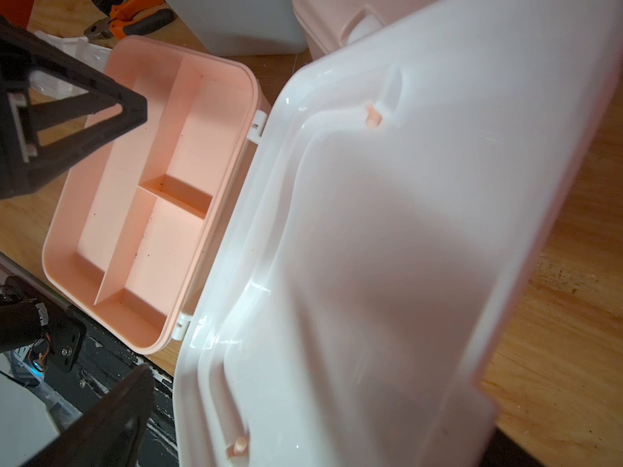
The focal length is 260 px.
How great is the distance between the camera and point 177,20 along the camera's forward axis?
1.189 feet

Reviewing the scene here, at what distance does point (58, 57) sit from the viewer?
13.2cm

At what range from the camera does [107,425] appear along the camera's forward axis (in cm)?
6.6

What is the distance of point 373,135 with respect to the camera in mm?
123

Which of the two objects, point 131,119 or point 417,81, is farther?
point 131,119

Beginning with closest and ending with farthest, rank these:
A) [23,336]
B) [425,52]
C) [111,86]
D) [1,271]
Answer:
[425,52] < [111,86] < [23,336] < [1,271]

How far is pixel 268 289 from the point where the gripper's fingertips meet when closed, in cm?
9.0

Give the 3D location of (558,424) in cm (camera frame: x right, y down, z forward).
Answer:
(20.7, 15.1, 25.0)

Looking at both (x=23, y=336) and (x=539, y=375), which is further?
(x=23, y=336)

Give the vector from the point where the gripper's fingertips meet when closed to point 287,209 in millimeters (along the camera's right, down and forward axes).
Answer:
(-7, -64, 82)

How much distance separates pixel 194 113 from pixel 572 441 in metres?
0.434

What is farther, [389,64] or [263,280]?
[263,280]

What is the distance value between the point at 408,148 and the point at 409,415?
90 millimetres

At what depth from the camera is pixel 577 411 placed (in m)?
0.248

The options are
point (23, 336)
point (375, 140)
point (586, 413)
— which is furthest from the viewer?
point (23, 336)

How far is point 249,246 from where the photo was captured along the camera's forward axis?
0.629ft

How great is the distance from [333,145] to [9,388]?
65.3 centimetres

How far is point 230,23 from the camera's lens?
0.277 meters

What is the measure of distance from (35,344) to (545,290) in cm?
65.8

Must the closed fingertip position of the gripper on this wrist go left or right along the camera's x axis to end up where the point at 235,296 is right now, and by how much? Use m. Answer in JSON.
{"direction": "left", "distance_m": 0.050}

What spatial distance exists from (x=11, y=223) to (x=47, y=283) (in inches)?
5.85

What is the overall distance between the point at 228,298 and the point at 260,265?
39 millimetres

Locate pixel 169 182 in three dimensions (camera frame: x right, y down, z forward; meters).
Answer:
(-0.149, -0.050, 0.258)

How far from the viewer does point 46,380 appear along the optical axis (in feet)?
1.218

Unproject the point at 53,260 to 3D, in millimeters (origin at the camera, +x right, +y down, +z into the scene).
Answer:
(-270, 27, 245)

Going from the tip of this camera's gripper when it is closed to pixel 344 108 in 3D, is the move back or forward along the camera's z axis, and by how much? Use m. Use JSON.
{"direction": "forward", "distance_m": 0.044}

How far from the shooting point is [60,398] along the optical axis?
0.365 m
